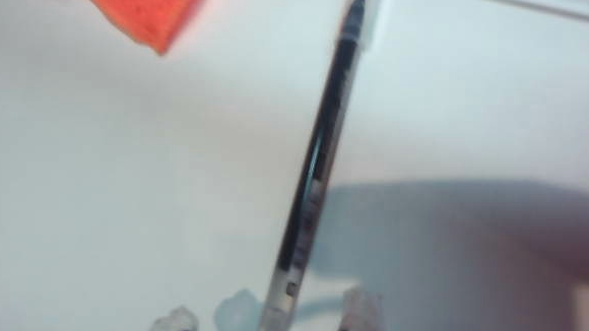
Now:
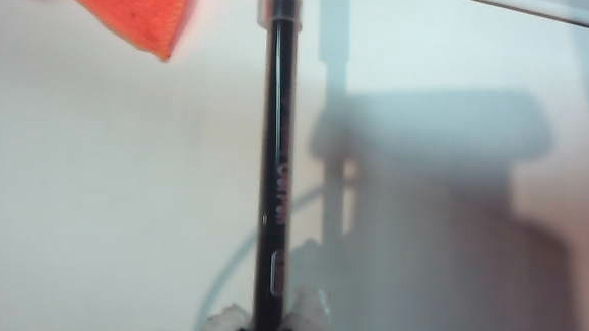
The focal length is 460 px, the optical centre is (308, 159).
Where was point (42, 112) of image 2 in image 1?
[26, 102]
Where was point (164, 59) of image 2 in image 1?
[161, 53]
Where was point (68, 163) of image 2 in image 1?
[38, 155]
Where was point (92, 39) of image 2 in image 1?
[95, 33]
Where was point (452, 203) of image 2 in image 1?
[473, 225]
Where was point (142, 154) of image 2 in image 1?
[118, 150]
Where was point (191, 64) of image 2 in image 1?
[188, 59]
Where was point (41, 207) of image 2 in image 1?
out of view
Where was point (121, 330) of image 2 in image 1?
out of view
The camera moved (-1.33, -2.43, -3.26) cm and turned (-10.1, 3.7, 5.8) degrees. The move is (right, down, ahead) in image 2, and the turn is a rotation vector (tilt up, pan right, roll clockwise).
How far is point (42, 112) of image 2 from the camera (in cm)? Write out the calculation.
Match in image 1: (26, 102)
Lens distortion: small
Without the rotation = (26, 102) rotated by (10.1, -3.7, -5.8) degrees = (-36, 46)
Parallax in x = -36 - 42 = -78 px
Pixels from centre = -36 - 308 = -344 px
Depth = (focal length × move right - pixels from centre × move ahead) / parallax = (460 × (-1.33) - (-344) × (-3.26)) / (-78) = (-611.8 - 1121.44) / (-78) = -1733.24 / (-78) = 22.2 cm
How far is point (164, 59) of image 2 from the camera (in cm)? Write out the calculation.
Match in image 1: (161, 53)
Lens distortion: small
Without the rotation = (161, 53) rotated by (10.1, -3.7, -5.8) degrees = (103, -22)
Parallax in y = -22 - 59 = -81 px
Pixels from centre = -22 - 159 = -181 px
Depth = (focal length × move down - pixels from centre × move ahead) / parallax = (460 × (-2.43) - (-181) × (-3.26)) / (-81) = (-1117.8 - 590.06) / (-81) = -1707.86 / (-81) = 21.1 cm
